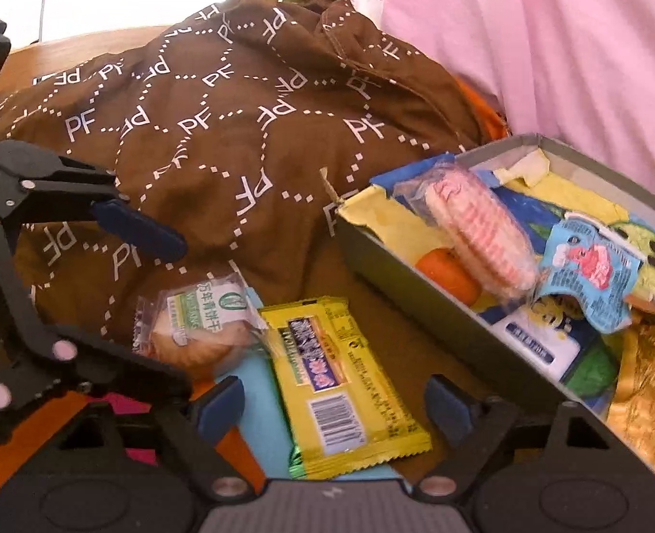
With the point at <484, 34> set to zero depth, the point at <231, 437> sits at -16.2 centimeters.
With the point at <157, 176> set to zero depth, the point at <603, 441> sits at -16.0 centimeters.
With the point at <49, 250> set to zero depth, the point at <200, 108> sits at 8.6 centimeters.
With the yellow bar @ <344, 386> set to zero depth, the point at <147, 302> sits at 3.5 centimeters.
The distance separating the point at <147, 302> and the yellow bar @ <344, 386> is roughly 11.4 centimeters.
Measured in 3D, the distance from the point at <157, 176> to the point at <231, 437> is 17.2 centimeters.
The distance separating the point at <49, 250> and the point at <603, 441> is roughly 30.4 centimeters.
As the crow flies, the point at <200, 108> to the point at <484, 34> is 30.3 centimeters.
